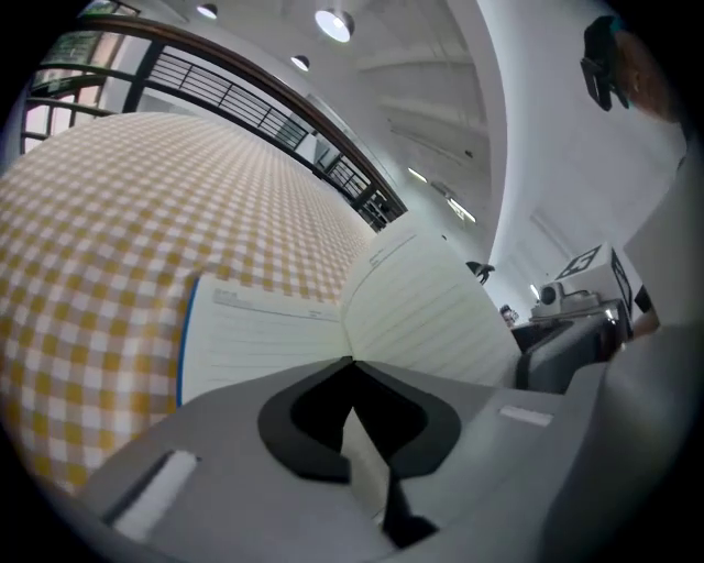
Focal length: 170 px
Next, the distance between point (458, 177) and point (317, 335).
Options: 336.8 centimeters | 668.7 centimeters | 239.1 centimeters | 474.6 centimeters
668.7 centimeters

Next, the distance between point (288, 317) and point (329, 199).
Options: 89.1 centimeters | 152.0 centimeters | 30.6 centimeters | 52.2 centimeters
52.2 centimeters

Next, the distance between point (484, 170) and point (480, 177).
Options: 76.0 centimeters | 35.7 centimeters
35.7 centimeters

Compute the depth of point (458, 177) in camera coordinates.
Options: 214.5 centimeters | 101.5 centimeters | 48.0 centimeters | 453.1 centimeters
453.1 centimeters

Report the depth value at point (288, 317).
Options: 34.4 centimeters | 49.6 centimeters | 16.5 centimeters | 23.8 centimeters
16.5 centimeters

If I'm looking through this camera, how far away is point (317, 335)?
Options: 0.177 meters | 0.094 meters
0.177 meters

